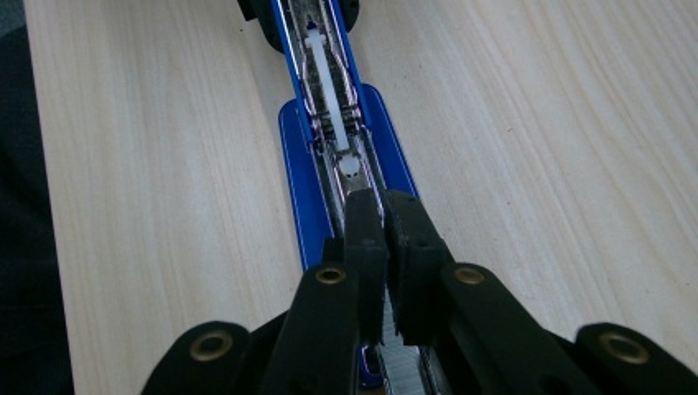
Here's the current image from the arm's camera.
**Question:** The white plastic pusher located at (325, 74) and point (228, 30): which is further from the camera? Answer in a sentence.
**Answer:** Between the white plastic pusher located at (325, 74) and point (228, 30), the object deeper in the scene is point (228, 30).

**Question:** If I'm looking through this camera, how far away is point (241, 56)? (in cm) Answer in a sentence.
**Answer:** From the look of it, point (241, 56) is 17.9 centimeters from the camera.

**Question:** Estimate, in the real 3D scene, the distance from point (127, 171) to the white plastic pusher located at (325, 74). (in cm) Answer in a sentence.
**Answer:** Measured point to point, point (127, 171) and the white plastic pusher located at (325, 74) are 10.5 centimeters apart.

